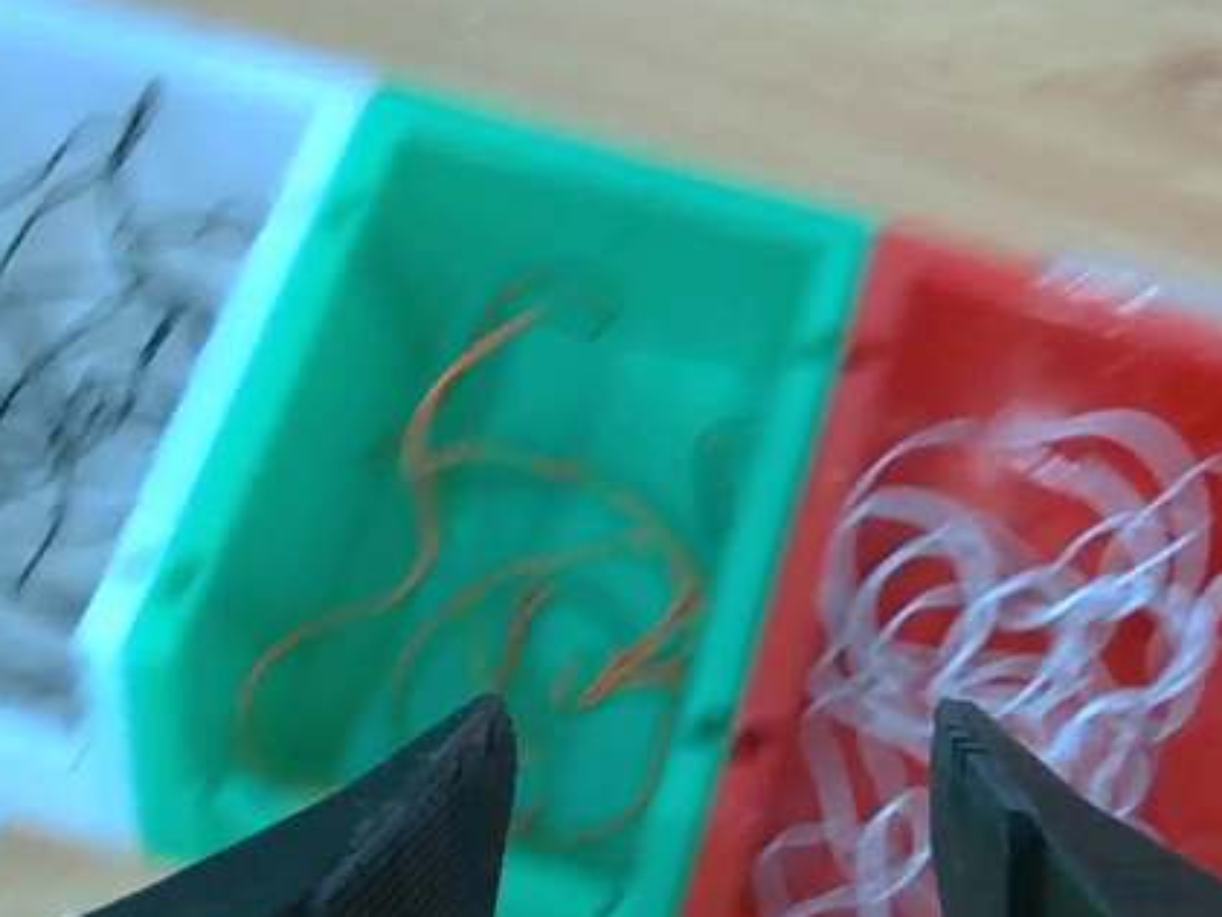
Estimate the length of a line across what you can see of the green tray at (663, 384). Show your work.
Physical span ≈ 12.0 cm
Edge pixels: (212, 449), (761, 609)
Span in the image = sqrt((761 - 212)^2 + (609 - 449)^2) = 572 px
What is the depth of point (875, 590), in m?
0.329
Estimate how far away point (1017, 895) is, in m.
0.098
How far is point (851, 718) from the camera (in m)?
0.323
